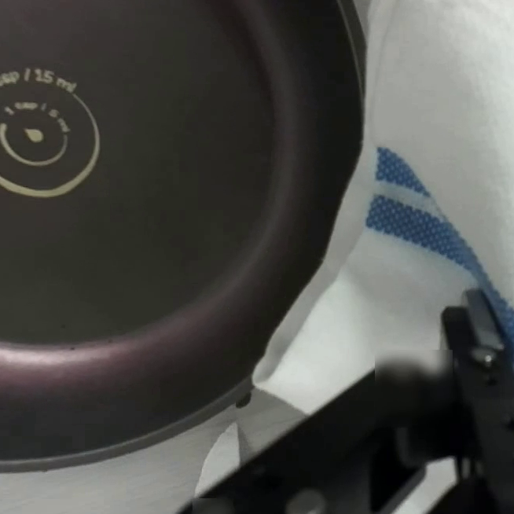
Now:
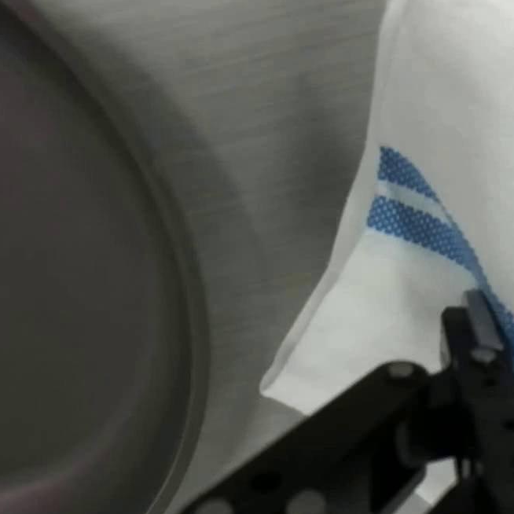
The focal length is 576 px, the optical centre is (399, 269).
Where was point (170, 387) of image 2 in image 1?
[294, 225]
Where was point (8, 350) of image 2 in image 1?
[139, 202]
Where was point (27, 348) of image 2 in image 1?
[158, 198]
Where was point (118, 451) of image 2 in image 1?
[243, 292]
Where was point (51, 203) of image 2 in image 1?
[192, 55]
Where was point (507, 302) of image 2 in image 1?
moved
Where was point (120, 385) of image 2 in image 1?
[243, 231]
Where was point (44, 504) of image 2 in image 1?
[173, 350]
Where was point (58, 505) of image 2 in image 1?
[188, 349]
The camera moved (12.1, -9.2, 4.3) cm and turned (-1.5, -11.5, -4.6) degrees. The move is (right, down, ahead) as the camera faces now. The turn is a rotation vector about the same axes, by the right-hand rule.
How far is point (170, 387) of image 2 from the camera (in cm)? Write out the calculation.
In image 1: (294, 225)
Lens distortion: small
With the camera's turn undone = (294, 225) rotated by (1.5, 11.5, 4.6) degrees = (415, 207)
Disparity in x = 415 - 170 = 245 px
Pixels from centre = 415 - 399 = 16 px
Depth = (focal length * move right - pixels from centre * move ahead) / disparity = (576 * 12.1 - 16 * 4.3) / 245 = (6969.6 - 68.8) / 245 = 6900.8 / 245 = 28.2 cm
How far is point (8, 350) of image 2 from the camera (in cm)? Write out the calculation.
In image 1: (139, 202)
Lens distortion: small
With the camera's turn undone = (139, 202) rotated by (1.5, 11.5, 4.6) degrees = (274, 177)
Disparity in x = 274 - 8 = 266 px
Pixels from centre = 274 - 399 = -125 px
Depth = (focal length * move right - pixels from centre * move ahead) / disparity = (576 * 12.1 - (-125) * 4.3) / 266 = (6969.6 - (-537.5)) / 266 = 7507.1 / 266 = 28.2 cm
